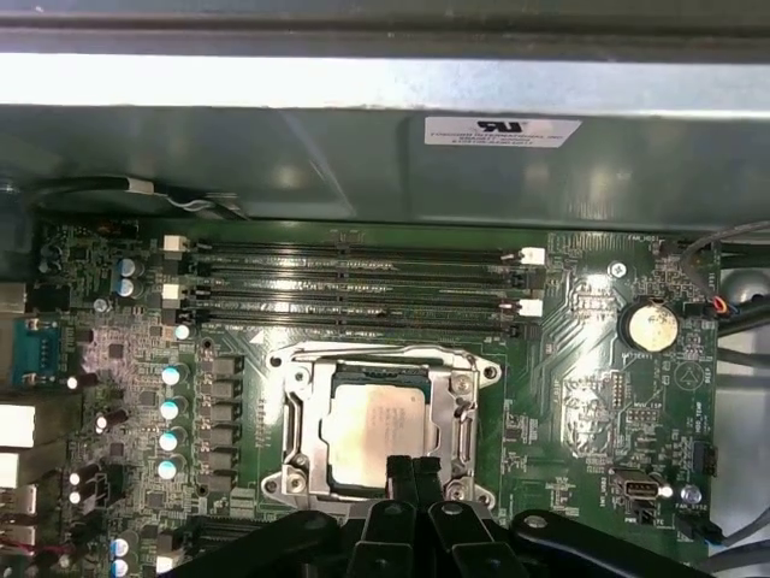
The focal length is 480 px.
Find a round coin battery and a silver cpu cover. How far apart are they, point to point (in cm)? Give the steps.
Round coin battery: pixel (651, 324), depth ≈ 19.8 cm
Silver cpu cover: pixel (458, 416), depth ≈ 20.2 cm
Offset across the image ≈ 8.9 cm
Depth offset = 20.2 - 19.8 = 0.4 cm
Distance = √(offset across the image² + depth offset²) = √(8.9² + 0.4²) = 8.9 cm
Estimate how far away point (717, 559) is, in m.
0.18
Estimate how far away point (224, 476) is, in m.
0.21
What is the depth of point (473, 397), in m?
0.20
